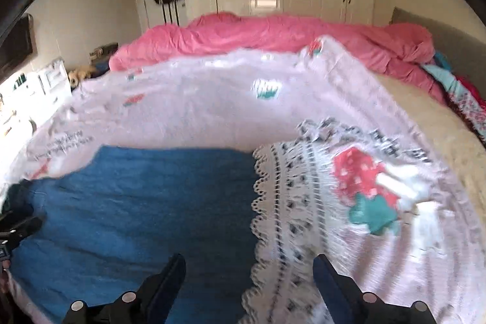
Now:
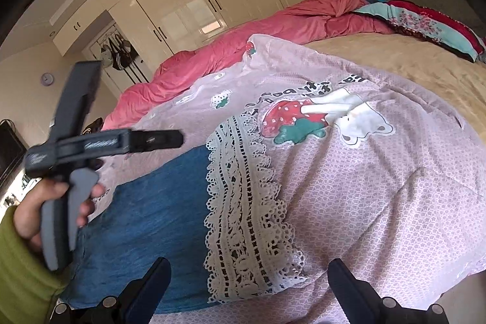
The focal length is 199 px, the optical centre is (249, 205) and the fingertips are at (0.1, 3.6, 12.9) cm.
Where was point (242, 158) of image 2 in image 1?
[318, 234]
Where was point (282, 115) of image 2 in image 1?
[360, 174]
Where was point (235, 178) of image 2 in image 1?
[301, 257]
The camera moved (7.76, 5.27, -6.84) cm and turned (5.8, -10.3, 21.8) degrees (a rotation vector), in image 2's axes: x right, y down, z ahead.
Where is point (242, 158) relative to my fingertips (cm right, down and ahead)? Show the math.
Match in image 1: (318, 234)
Lens distortion: small
With the camera's turn undone = (318, 234) rotated by (-5.8, 10.3, -21.8) degrees = (372, 220)
Shift in x = 372 − 242 = 130 px
Pixels from centre = 372 − 249 = 123 px
Depth = (focal length × move right − pixels from centre × move ahead) ÷ shift = (199 × 7.76 − 123 × (-6.84)) ÷ 130 = (1544.24 − (-841.32)) ÷ 130 = 2385.56 ÷ 130 = 18.4 cm
Right of the camera = (x − centre x) × depth ÷ focal length = (242 − 249) × 18.4 ÷ 199 = -0.6 cm
Down from the camera = (y − centre y) × depth ÷ focal length = (158 − 205) × 18.4 ÷ 199 = -4.3 cm
Offset = (right, down, depth) − fingertips = (-0.6, -4.3, 18.4) − (0.1, 3.6, 12.9) = (-0.7, -7.9, 5.5) cm
Is that point where the fingertips would close? no
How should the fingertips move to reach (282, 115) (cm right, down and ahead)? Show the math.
Match in image 1: (360, 174)
Lens distortion: large, but it mostly cancels out here
With the camera's turn undone = (360, 174) rotated by (-5.8, 10.3, -21.8) degrees = (390, 142)
Shift in x = 390 − 282 = 108 px
Pixels from centre = 390 − 249 = 141 px
Depth = (focal length × move right − pixels from centre × move ahead) ÷ shift = (199 × 7.76 − 141 × (-6.84)) ÷ 108 = (1544.24 − (-964.44)) ÷ 108 = 2508.68 ÷ 108 = 23.2 cm
Right of the camera ≈ 4.2 cm
Down from the camera ≈ -11.5 cm
Offset = (right, down, depth) − fingertips = (4.2, -11.5, 23.2) − (0.1, 3.6, 12.9) = (4.1, -15.1, 10.3) cm
Is that point where the fingertips would close? no
